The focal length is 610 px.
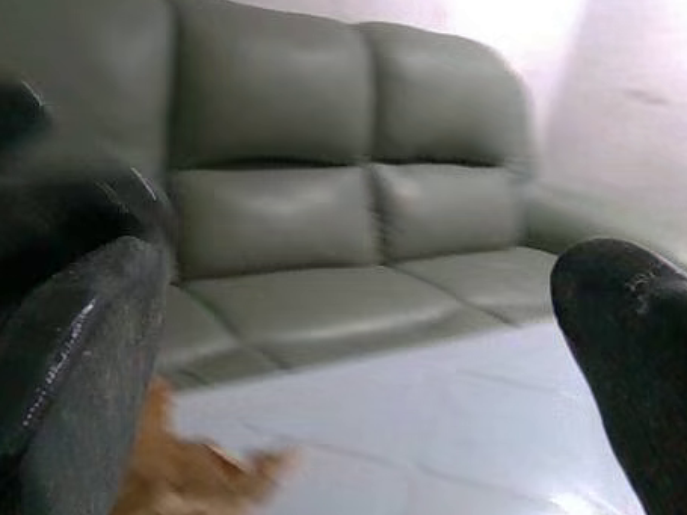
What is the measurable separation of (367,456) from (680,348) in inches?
11.57

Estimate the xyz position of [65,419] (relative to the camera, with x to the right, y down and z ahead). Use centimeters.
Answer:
(-2.9, 1.7, 6.2)

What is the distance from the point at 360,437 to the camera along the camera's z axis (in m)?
0.364

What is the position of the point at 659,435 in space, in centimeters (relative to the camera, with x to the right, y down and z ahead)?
(3.9, 2.2, 7.9)

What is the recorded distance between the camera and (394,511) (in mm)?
314

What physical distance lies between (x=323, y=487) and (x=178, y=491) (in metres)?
0.088

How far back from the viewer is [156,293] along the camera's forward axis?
0.095m

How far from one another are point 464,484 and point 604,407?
27.4 centimetres

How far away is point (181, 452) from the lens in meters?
0.274

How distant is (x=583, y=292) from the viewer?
0.313 feet

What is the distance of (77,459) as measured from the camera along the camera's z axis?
66 mm

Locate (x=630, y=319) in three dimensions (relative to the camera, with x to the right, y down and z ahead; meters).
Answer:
(0.038, 0.008, 0.082)

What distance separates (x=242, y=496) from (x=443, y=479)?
128 millimetres

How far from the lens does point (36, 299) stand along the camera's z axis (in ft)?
0.238

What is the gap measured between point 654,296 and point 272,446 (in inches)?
11.33

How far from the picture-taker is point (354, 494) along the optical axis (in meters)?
0.319

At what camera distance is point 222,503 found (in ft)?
0.859
